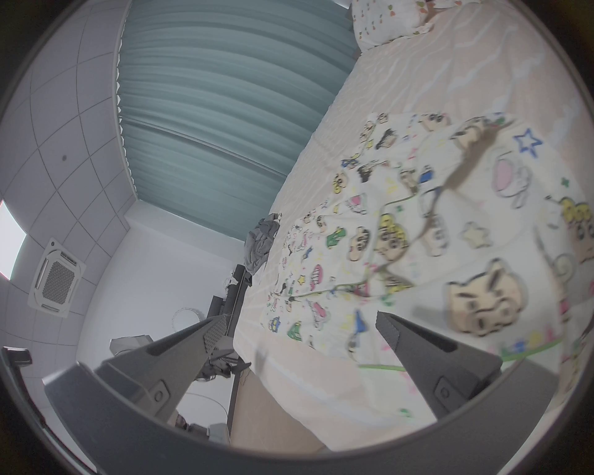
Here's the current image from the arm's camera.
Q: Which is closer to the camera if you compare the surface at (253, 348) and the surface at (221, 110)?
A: The surface at (253, 348).
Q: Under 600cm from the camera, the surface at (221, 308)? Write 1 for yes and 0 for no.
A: 1
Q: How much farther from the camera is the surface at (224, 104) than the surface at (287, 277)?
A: 68.7cm.
